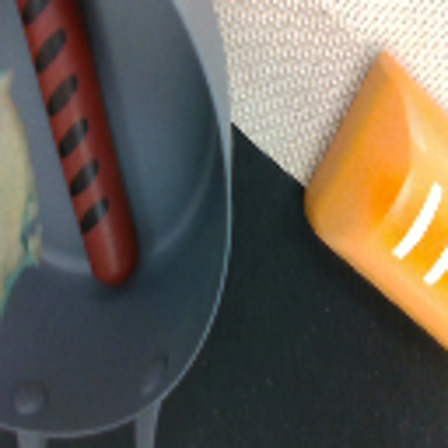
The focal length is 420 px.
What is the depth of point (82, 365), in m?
0.171
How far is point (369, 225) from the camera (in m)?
0.146
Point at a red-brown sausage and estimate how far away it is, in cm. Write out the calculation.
Pixel: (54, 29)
Edge pixels: (59, 145), (106, 132)
Size in pixels = √((106 - 59)² + (145 - 132)²) = 49 px
Physical size ≈ 1.8 cm
Distance = focal length · physical size / size in pixels = 420 · 1.8 / 49 = 15.4 cm
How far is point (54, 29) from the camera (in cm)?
15.3
